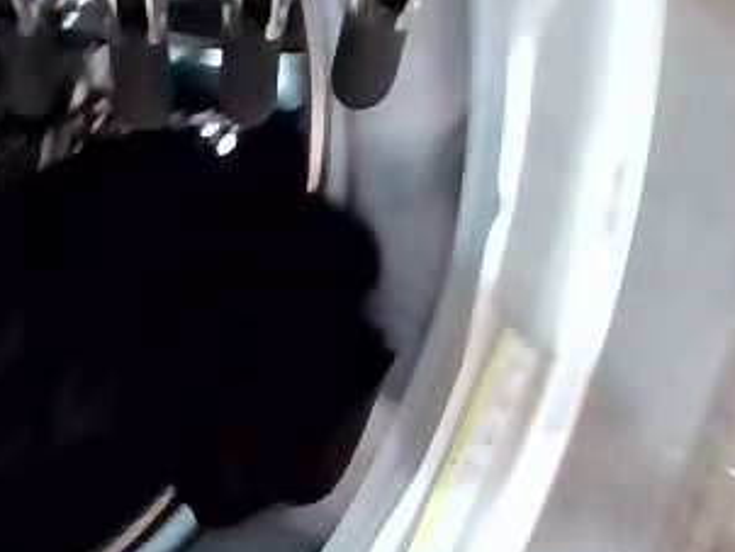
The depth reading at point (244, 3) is 149mm.
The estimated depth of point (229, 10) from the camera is 152mm.
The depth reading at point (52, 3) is 185mm.
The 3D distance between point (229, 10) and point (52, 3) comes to 64mm.
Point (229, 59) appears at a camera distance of 166mm.
